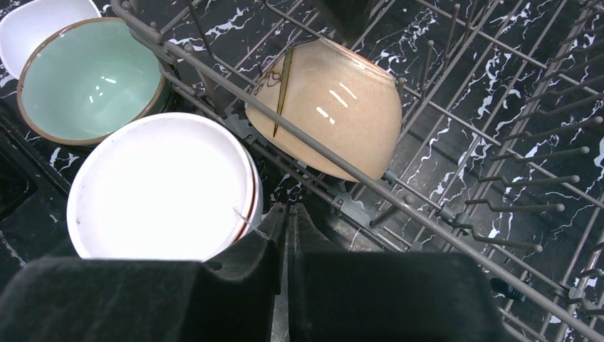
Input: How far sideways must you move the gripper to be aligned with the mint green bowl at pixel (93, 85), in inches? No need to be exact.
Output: 7in to the left
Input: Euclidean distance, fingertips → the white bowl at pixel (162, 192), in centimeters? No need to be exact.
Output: 10cm
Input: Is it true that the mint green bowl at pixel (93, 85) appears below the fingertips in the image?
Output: no
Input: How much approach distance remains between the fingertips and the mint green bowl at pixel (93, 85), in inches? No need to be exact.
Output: 6in
